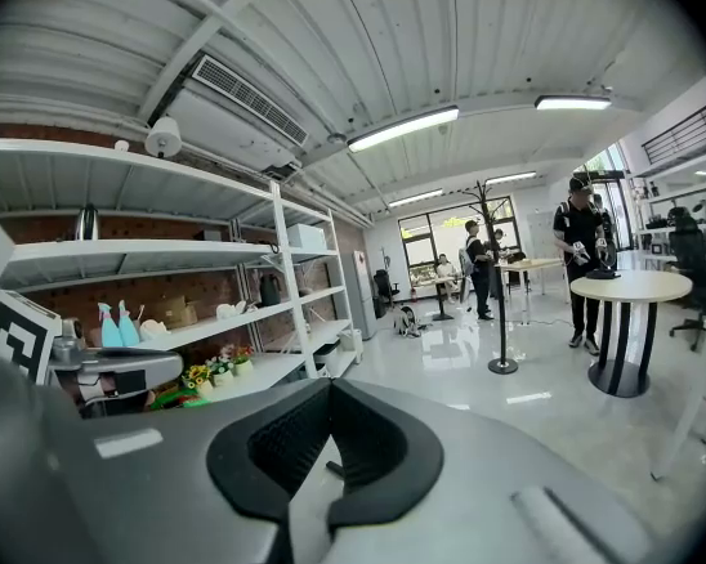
the point at <208, 166> observed depth:
4.7 feet.
camera-to-point at <347, 196> distance:
13.6 feet.
closer: the point at <312, 165> or the point at <291, 237>:
The point at <291, 237>.
